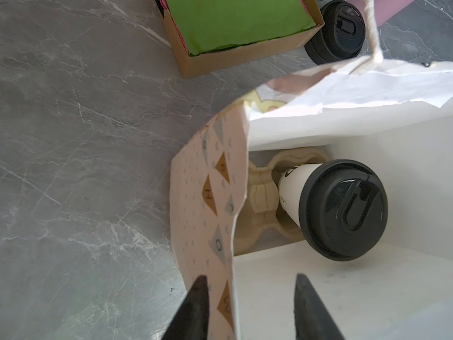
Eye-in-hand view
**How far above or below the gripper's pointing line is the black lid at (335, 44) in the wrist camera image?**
up: 3.4 cm

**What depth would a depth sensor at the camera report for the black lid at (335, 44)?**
38.9 cm

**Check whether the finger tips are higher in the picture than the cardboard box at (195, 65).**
no

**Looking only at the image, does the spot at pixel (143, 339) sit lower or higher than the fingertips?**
lower

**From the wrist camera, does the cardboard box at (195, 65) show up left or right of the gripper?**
left

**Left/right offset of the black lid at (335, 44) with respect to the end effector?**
right: 12.3 cm

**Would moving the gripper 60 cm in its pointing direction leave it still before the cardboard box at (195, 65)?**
no

